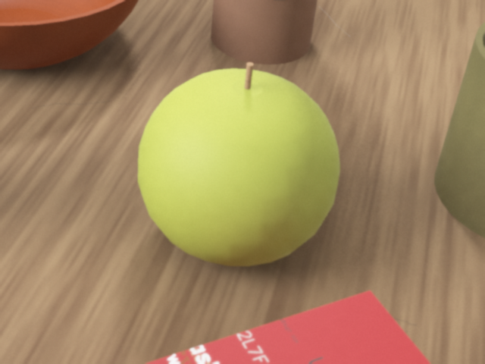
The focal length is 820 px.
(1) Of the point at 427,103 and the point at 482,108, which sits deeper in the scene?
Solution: The point at 427,103
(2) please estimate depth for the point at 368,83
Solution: 46.3 centimeters
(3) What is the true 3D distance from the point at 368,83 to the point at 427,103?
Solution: 3.5 centimeters
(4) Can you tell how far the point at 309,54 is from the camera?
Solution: 48.4 centimeters
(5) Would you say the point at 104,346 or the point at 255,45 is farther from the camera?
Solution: The point at 255,45
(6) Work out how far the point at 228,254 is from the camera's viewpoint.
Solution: 30.6 centimeters
